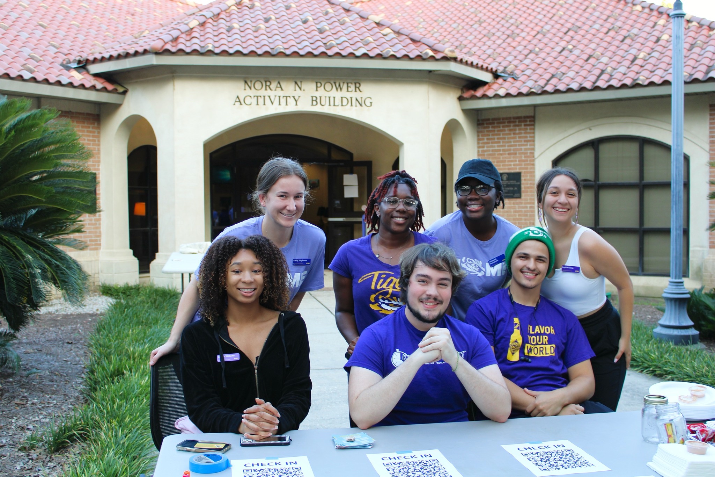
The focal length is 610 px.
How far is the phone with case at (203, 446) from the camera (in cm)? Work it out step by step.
Opposite edges: (176, 444), (229, 448)
True span across the line of sight ≈ 20.1 cm
Apparent span = sqrt((229 - 176)^2 + (448 - 444)^2) = 53 px
Depth = focal length * true span / apparent span = 610 * 20.1 / 53 = 231.3 cm
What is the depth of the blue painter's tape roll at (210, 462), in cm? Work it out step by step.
Opposite edges: (189, 464), (229, 462)
True span across the line of sight ≈ 14.1 cm
Apparent span = sqrt((229 - 189)^2 + (464 - 462)^2) = 40 px
Depth = focal length * true span / apparent span = 610 * 14.1 / 40 = 215.0 cm
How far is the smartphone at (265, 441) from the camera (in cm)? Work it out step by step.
Opposite edges: (239, 441), (290, 439)
True span across the line of sight ≈ 20.1 cm
Apparent span = sqrt((290 - 239)^2 + (441 - 439)^2) = 51 px
Depth = focal length * true span / apparent span = 610 * 20.1 / 51 = 240.4 cm
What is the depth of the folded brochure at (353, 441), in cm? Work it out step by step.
Opposite edges: (333, 441), (375, 440)
True span across the line of sight ≈ 16.2 cm
Apparent span = sqrt((375 - 333)^2 + (441 - 440)^2) = 42 px
Depth = focal length * true span / apparent span = 610 * 16.2 / 42 = 235.3 cm
